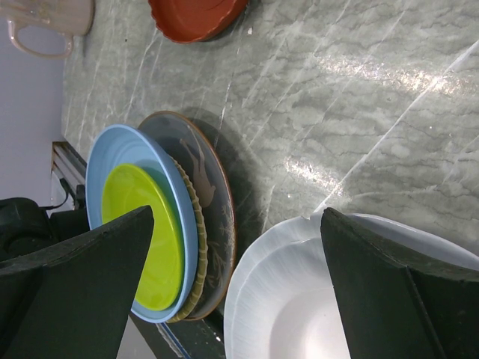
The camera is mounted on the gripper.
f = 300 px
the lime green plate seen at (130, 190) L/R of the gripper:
left
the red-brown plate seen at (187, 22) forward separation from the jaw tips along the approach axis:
9 in
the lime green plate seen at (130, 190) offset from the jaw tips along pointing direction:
4 in
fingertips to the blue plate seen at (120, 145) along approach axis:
6 in
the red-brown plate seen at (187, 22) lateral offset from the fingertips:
2 in left
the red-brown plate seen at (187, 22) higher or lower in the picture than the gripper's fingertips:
higher
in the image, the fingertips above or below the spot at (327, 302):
above
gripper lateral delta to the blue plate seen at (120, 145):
5 in left
